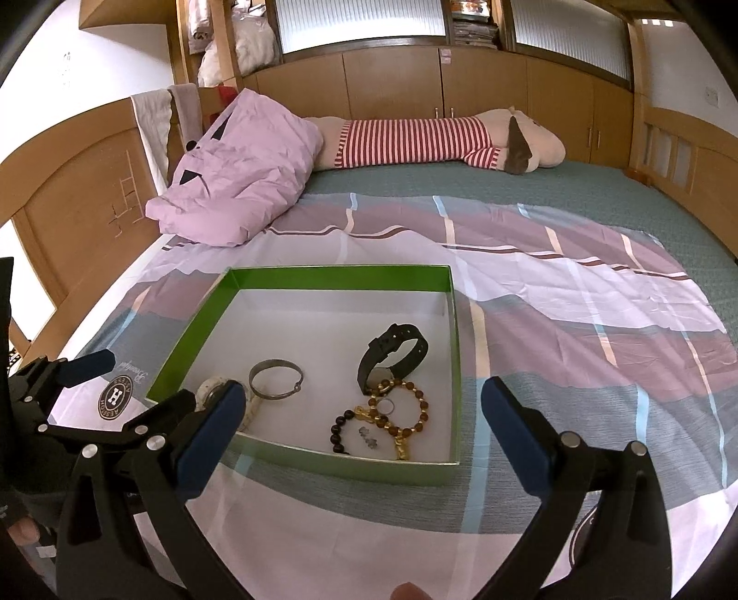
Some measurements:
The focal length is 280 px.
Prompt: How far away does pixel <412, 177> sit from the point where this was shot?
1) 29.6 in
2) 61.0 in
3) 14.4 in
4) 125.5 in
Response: 1)

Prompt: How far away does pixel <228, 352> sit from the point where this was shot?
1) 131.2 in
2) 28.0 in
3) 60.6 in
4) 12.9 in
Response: 4)

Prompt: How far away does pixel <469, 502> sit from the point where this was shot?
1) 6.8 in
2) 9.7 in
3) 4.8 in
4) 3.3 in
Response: 1)

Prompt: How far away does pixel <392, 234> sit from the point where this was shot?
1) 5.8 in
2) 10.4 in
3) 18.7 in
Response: 3)

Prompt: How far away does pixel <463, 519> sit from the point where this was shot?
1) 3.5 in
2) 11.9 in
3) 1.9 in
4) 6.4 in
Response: 4)

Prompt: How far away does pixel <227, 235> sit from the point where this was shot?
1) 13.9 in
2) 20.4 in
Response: 2)

